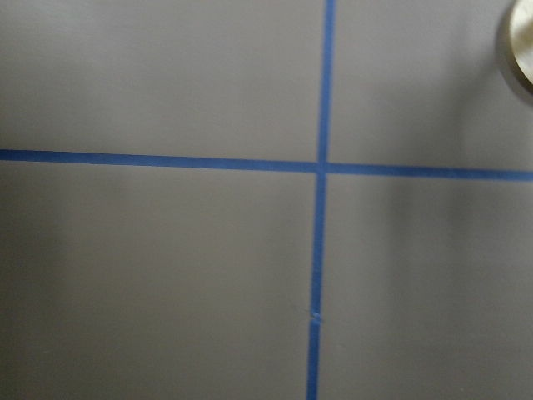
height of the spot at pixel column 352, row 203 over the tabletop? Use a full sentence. Relative to the tabletop, the height of the spot at pixel column 352, row 203 is 0 mm.
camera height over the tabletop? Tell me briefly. The camera is 350 mm above the tabletop.
